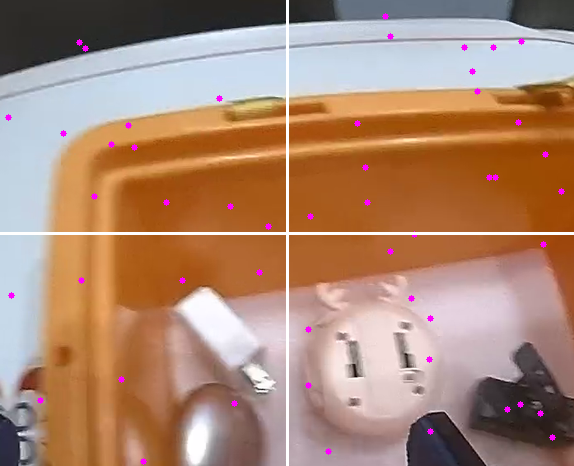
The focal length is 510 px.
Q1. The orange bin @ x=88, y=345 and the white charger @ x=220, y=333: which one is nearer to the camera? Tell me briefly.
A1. The orange bin, by the look of it.

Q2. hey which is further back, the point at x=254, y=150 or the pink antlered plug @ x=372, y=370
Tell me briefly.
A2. The pink antlered plug @ x=372, y=370, I'd say.

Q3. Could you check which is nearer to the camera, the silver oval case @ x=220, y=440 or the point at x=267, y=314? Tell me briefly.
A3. The silver oval case @ x=220, y=440, I think.

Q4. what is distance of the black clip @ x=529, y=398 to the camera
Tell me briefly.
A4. Depth: 237mm.

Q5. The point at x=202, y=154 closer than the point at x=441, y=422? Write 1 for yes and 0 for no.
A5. 0

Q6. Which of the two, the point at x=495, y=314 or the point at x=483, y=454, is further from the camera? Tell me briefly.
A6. Farther: the point at x=495, y=314

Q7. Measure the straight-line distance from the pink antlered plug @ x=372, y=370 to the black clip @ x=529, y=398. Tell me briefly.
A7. Best guess: 90mm.

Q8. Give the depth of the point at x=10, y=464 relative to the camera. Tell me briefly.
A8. Maybe 92mm.

